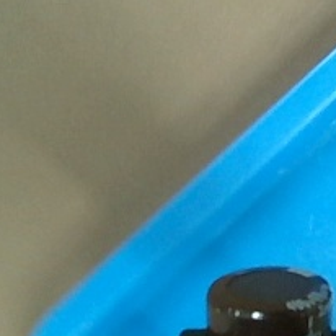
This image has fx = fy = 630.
Q: distance between point x=320, y=252 and the tray floor at x=271, y=193? Report lengths in cm.
=> It comes to 3.2 centimetres.
How far is point x=244, y=159 from where the picture was taken? Report lengths in cm.
=> Approximately 22.6 centimetres.
Straight-line distance, point x=64, y=82 to point x=322, y=198? Report lengths in cm.
=> About 11.4 centimetres apart.
Please report the distance between the lens and the tray floor at x=271, y=193. Report lengths in cm.
=> 25.7 centimetres or so.
